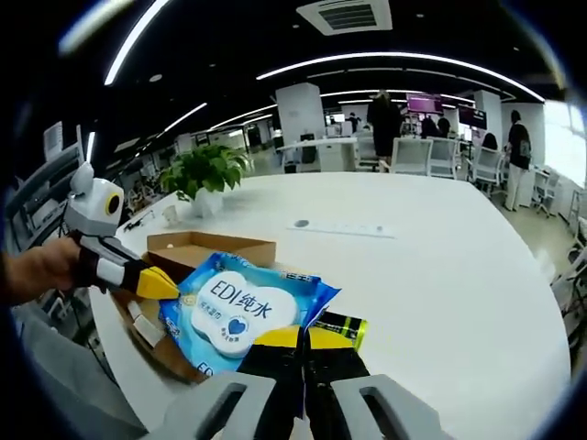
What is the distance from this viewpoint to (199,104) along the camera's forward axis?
389.3 cm

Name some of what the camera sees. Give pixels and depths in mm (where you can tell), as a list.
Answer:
- shoe box (202, 250)
- potted plant (206, 170): 635 mm
- green-and-black foil sachet (338, 323): 257 mm
- desk (440, 266): 307 mm

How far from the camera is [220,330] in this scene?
130mm

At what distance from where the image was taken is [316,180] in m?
0.920

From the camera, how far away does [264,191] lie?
90.7cm

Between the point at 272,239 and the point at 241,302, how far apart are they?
0.351 meters

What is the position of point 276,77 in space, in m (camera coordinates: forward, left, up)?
(3.799, 0.671, 4.137)

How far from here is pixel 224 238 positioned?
44.6cm

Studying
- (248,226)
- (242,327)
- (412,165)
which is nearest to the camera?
(242,327)

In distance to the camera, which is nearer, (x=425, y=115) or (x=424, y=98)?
(x=424, y=98)

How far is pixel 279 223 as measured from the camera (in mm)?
572

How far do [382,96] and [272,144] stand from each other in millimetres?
4025

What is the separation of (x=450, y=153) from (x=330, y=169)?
1.926 meters

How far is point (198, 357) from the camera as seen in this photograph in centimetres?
11.4

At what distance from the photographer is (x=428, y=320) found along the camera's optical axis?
22.3 centimetres

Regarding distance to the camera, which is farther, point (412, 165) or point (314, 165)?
point (314, 165)

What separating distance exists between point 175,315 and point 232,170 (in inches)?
25.27

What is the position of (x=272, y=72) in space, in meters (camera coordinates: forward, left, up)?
(3.072, 0.635, 3.525)
